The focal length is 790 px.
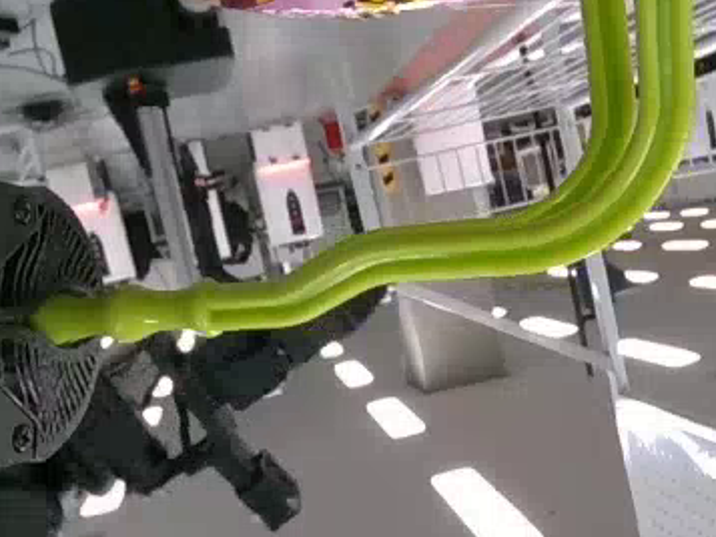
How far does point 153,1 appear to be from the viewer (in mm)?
2857

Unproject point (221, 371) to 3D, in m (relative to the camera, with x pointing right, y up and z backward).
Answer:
(-0.094, -0.072, -0.541)

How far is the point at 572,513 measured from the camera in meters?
3.947

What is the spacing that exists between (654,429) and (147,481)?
0.557 meters

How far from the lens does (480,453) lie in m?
5.018

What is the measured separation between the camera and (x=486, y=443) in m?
5.165

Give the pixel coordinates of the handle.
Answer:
(408, 259)

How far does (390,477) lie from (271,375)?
456.7 centimetres

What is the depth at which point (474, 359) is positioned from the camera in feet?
22.927

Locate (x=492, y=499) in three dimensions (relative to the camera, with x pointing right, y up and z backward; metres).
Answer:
(0.747, -1.289, -4.294)

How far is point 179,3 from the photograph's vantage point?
9.431 feet

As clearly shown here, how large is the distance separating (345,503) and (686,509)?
400.8cm

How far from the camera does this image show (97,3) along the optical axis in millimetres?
2829

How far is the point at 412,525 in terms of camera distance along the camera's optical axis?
417.0 cm
